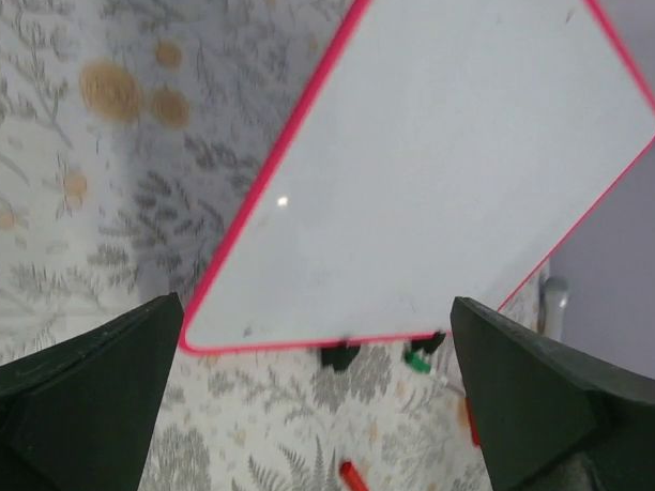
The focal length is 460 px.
Camera distance of pixel (110,118)?
Answer: 28.6 centimeters
Camera-to-pixel (560,415) range?
Answer: 8.2 centimeters
Pixel (28,78) and pixel (267,46): which is further from the camera?
Answer: Pixel (267,46)
Check whether the distance from the camera to pixel (200,195) is below 47 centimeters. Reply YES or NO.
Answer: YES
What depth would a depth sensor at the camera report for pixel (243,323)?
Answer: 30.1 centimeters
